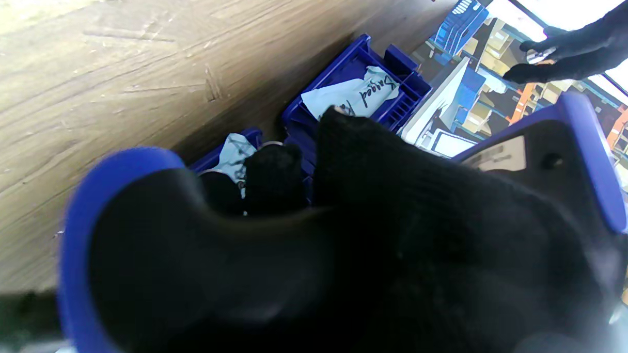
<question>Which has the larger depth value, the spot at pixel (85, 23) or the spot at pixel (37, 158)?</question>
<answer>spot at pixel (37, 158)</answer>
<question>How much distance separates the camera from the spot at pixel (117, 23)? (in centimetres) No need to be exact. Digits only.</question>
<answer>16</answer>
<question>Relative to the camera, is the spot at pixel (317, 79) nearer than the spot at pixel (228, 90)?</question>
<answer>no</answer>
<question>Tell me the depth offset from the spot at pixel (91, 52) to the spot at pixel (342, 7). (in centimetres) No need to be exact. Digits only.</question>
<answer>18</answer>
